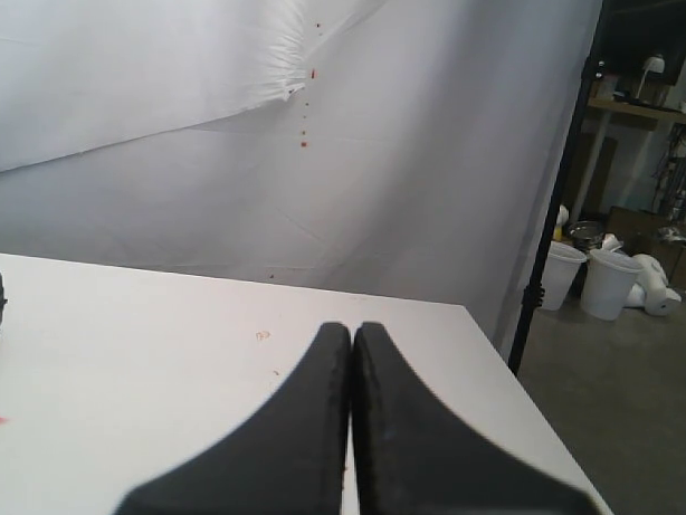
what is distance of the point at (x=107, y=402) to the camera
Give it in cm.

45.9 cm.

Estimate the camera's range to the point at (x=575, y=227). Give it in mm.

3518 mm.

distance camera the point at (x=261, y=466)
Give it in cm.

6.4 cm.

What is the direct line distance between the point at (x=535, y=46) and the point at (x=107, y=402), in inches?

35.3 in.

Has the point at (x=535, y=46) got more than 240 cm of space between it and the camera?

No.

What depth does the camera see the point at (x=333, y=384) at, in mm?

89 mm.

